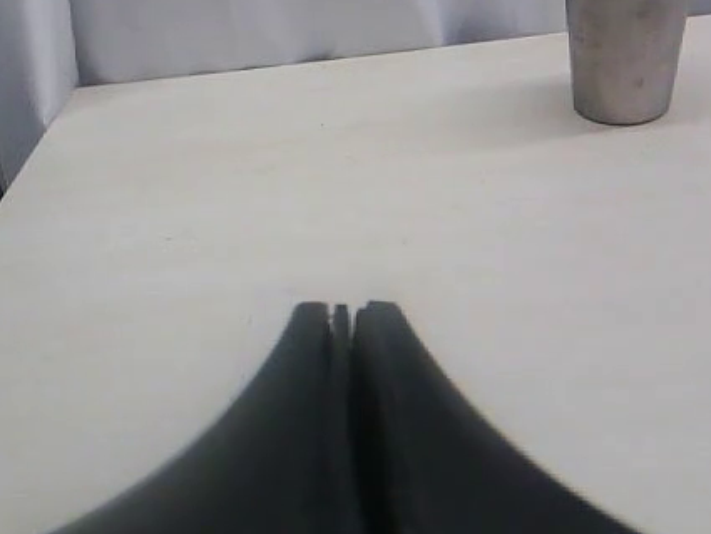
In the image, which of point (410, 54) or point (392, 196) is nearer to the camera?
point (392, 196)

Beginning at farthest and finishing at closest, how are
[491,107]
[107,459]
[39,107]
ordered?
[39,107] → [491,107] → [107,459]

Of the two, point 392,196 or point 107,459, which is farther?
point 392,196

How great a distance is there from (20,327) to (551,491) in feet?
1.368

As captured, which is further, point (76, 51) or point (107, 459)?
point (76, 51)

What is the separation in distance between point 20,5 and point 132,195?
0.188m

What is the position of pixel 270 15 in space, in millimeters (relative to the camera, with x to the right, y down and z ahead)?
(-69, -201, 646)

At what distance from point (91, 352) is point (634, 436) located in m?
0.257

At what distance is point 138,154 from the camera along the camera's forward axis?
583 mm

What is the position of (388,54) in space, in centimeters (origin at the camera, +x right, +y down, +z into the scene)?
(2.8, -17.5, 66.7)

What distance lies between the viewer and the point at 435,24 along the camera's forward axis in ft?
2.151

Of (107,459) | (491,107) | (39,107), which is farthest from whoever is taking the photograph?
(39,107)

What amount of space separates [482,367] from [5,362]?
0.235 meters

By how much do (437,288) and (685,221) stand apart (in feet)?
0.459

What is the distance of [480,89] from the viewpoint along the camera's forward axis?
1.951ft

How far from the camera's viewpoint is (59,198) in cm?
54.7

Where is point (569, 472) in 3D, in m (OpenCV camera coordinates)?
(0.082, 0.078, 0.327)

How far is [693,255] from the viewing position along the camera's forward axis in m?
0.418

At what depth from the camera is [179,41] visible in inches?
26.04

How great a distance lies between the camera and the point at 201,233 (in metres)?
0.490

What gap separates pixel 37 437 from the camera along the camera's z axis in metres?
0.378

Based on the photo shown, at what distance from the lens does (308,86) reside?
63.9cm

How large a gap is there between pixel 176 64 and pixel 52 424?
0.377 meters
